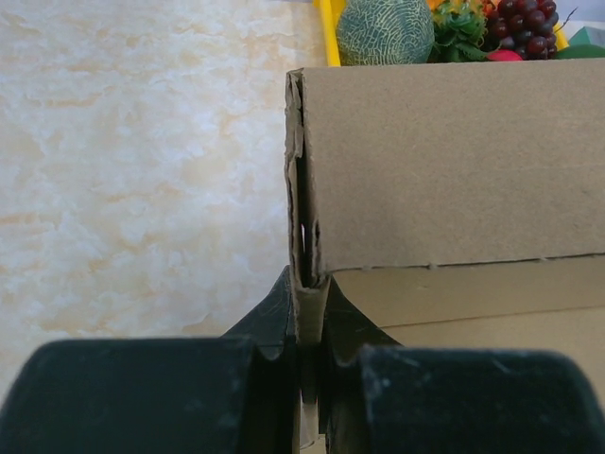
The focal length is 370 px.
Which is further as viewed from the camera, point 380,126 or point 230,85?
point 230,85

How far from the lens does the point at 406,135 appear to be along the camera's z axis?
0.08m

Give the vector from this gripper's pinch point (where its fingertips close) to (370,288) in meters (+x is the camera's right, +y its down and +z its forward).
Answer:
(0.030, 0.012, 0.036)

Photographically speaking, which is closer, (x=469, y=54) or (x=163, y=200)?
(x=163, y=200)

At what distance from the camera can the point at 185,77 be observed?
459 millimetres

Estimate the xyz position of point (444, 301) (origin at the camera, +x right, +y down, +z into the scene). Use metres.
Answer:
(0.077, 0.041, 0.207)

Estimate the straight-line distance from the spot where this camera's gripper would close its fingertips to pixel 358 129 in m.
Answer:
0.08

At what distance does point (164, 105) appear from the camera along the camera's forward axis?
438mm

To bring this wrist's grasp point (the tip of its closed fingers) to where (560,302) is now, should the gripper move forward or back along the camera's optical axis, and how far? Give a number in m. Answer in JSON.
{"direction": "forward", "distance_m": 0.076}

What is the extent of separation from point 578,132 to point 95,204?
40.7 cm

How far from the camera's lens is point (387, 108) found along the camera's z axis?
8.0 centimetres

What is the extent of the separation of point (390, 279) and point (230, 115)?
34.4 centimetres

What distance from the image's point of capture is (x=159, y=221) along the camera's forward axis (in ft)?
1.26

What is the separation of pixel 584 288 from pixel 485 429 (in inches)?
9.30

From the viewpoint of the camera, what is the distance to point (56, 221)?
14.33 inches

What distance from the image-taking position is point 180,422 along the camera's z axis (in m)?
0.03

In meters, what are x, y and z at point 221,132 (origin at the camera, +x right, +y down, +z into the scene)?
(-0.102, -0.113, 0.439)

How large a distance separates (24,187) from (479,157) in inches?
17.27

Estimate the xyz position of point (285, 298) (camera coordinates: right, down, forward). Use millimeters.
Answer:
(-6, 20, 107)

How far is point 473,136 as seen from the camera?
0.08 meters

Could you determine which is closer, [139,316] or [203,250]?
[139,316]

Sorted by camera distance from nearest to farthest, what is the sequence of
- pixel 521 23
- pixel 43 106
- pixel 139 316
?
1. pixel 139 316
2. pixel 43 106
3. pixel 521 23

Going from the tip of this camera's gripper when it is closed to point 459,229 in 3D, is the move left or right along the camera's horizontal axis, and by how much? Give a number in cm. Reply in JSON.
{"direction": "right", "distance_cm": 2.6}

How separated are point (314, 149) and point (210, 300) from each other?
1.049 ft

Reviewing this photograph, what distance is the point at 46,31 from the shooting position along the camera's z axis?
0.44 m

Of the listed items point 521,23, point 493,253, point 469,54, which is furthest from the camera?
point 521,23

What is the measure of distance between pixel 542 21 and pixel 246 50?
383 mm
